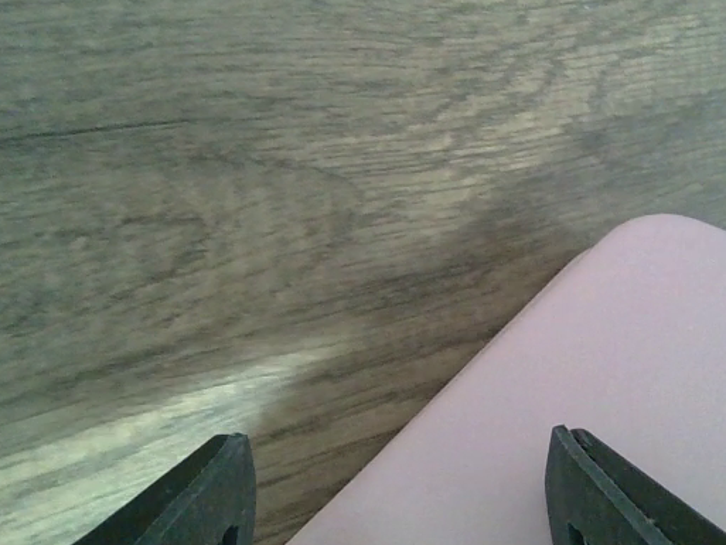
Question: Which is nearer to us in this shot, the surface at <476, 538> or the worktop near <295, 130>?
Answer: the surface at <476, 538>

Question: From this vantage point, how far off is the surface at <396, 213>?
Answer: 13.6 centimetres

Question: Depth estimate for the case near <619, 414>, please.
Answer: 9.8 centimetres

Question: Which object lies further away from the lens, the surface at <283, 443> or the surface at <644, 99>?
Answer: the surface at <644, 99>

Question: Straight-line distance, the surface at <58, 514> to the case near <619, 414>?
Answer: 11.5 centimetres

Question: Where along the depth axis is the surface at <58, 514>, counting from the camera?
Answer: 12.0 centimetres

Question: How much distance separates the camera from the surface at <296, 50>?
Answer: 12.6 centimetres

